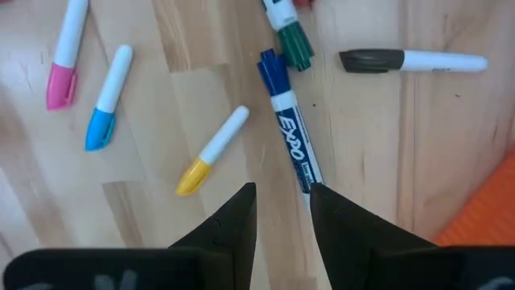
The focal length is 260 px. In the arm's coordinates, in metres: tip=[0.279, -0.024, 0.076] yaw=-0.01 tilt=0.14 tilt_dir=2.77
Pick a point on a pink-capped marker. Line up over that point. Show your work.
Pink-capped marker: pixel (65, 55)
Spot straight below the gripper: (288, 142)
Error right in the image ≈ -0.157 m
Error up in the image ≈ 0.056 m
Image right, in the arm's axes = (cos(yaw), sin(yaw)) = (cos(-0.01), sin(-0.01)) = (1.000, -0.010)
Image up, in the arm's axes = (-sin(yaw), cos(yaw)) = (0.010, 1.000)
Move = error right · image right + error up · image up = -0.157 · (1.000, -0.010) + 0.056 · (0.010, 1.000) = (-0.156, 0.058) m
New position = tip + move = (0.279, -0.024) + (-0.156, 0.058) = (0.123, 0.034) m
Distance to move = √((-0.156)² + 0.058²) = 0.166 m
Lined up to begin with (within 0.02 m)? 0.166 ≥ 0.02, so no
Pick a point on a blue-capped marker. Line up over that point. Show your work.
Blue-capped marker: pixel (287, 132)
Spot straight below the gripper: (288, 142)
Error right in the image ≈ -0.001 m
Error up in the image ≈ 0.007 m
Image right, in the arm's axes = (cos(yaw), sin(yaw)) = (cos(-0.01), sin(-0.01)) = (1.000, -0.010)
Image up, in the arm's axes = (-sin(yaw), cos(yaw)) = (0.010, 1.000)
Move = error right · image right + error up · image up = -0.001 · (1.000, -0.010) + 0.007 · (0.010, 1.000) = (-0.001, 0.007) m
New position = tip + move = (0.279, -0.024) + (-0.001, 0.007) = (0.278, -0.017) m
Distance to move = √((-0.001)² + 0.007²) = 0.007 m
Lined up to begin with (within 0.02 m)? 0.007 < 0.02, so yes
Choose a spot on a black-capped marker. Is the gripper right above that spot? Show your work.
Black-capped marker: pixel (410, 60)
Spot straight below the gripper: (288, 142)
Error right in the image ≈ 0.072 m
Error up in the image ≈ 0.053 m
Image right, in the arm's axes = (cos(yaw), sin(yaw)) = (cos(-0.01), sin(-0.01)) = (1.000, -0.010)
Image up, in the arm's axes = (-sin(yaw), cos(yaw)) = (0.010, 1.000)
Move = error right · image right + error up · image up = 0.072 · (1.000, -0.010) + 0.053 · (0.010, 1.000) = (0.073, 0.052) m
New position = tip + move = (0.279, -0.024) + (0.073, 0.052) = (0.352, 0.028) m
Distance to move = √(0.073² + 0.052²) = 0.090 m
Lined up (within 0.02 m)? 0.090 ≥ 0.02, so no
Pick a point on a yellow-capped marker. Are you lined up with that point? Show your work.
Yellow-capped marker: pixel (211, 153)
Spot straight below the gripper: (288, 142)
Error right in the image ≈ -0.057 m
Error up in the image ≈ -0.014 m
Image right, in the arm's axes = (cos(yaw), sin(yaw)) = (cos(-0.01), sin(-0.01)) = (1.000, -0.010)
Image up, in the arm's axes = (-sin(yaw), cos(yaw)) = (0.010, 1.000)
Move = error right · image right + error up · image up = -0.057 · (1.000, -0.010) + (-0.014) · (0.010, 1.000) = (-0.057, -0.013) m
New position = tip + move = (0.279, -0.024) + (-0.057, -0.013) = (0.222, -0.037) m
Distance to move = √((-0.057)² + (-0.013)²) = 0.058 m
Lined up (within 0.02 m)? 0.058 ≥ 0.02, so no
